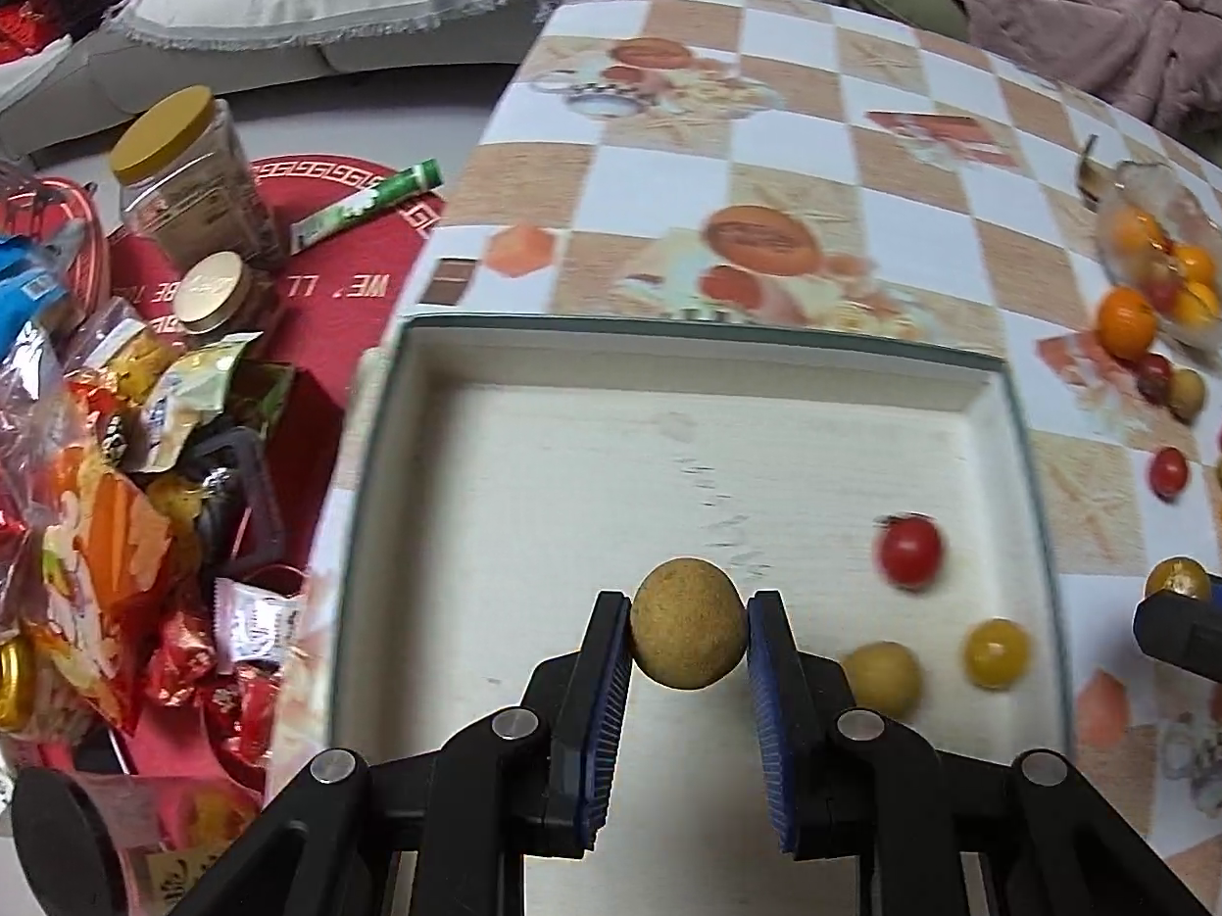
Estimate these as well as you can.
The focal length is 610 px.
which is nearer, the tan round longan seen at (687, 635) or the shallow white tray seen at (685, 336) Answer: It looks like the tan round longan is nearer.
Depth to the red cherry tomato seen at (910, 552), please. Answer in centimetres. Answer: Somewhere near 17.5 cm.
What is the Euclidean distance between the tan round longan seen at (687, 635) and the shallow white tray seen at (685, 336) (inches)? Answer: Around 4.3 in, point to point.
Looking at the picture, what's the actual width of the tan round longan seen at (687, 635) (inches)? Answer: Something like 0.8 in.
